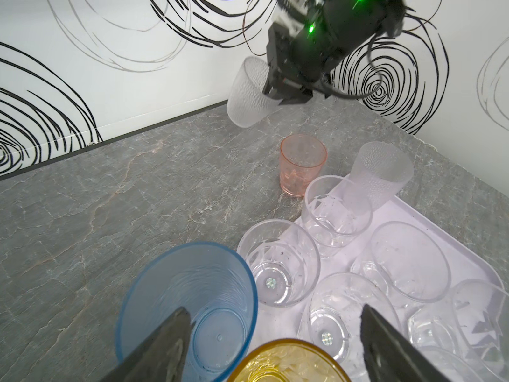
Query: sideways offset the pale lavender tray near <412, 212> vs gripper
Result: 24.0 cm to the right
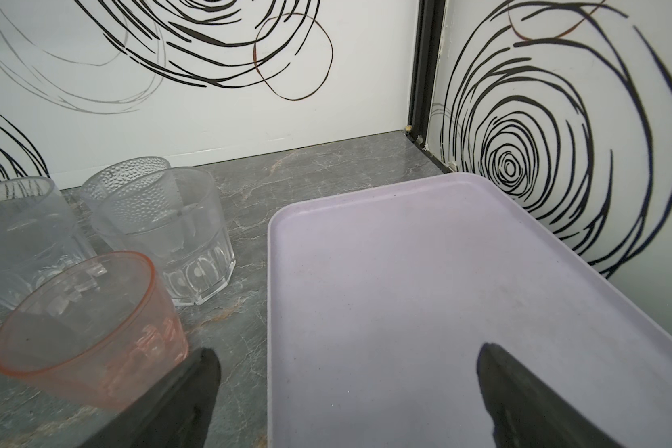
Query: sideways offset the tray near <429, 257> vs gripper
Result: 8.4 cm to the right
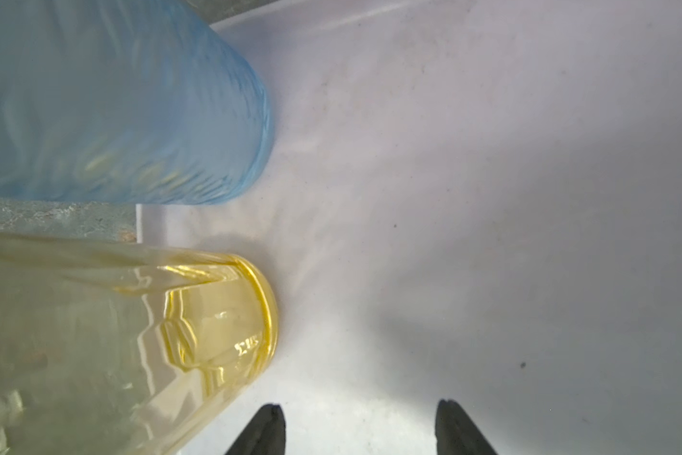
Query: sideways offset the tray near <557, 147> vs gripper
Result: 6.8 cm to the right
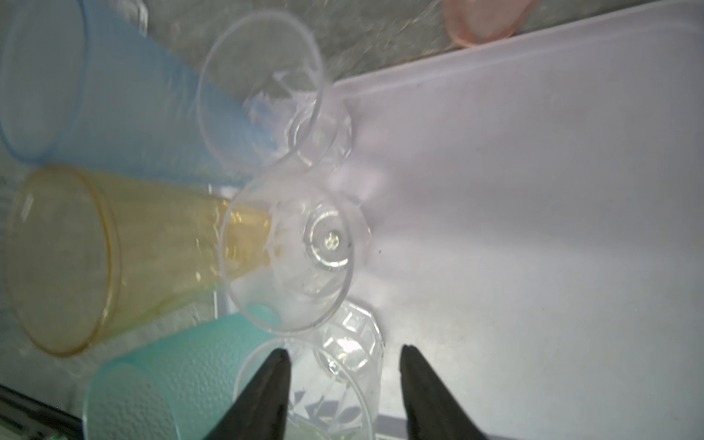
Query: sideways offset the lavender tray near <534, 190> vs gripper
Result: 13.5 cm to the right
